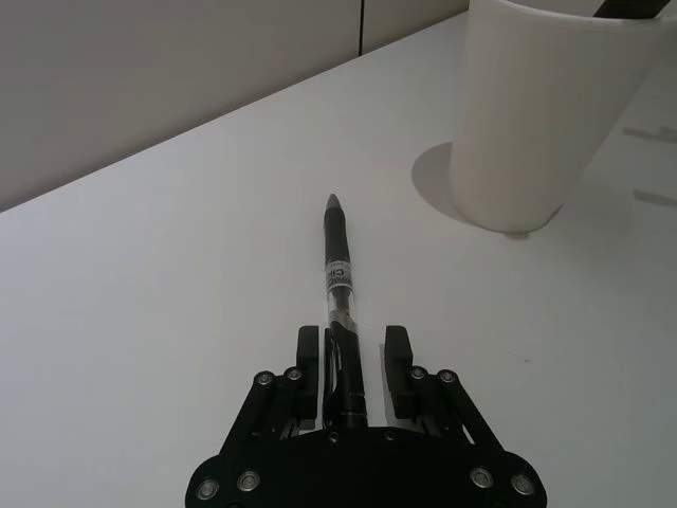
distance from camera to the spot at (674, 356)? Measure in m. 0.181 metres.
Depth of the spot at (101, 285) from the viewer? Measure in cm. 20.5 centimetres.
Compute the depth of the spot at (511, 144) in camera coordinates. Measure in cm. 19.3 centimetres.
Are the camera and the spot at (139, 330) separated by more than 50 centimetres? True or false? False.
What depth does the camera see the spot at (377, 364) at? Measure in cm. 17.9 centimetres.
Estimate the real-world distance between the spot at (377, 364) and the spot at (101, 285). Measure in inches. 5.5 inches.
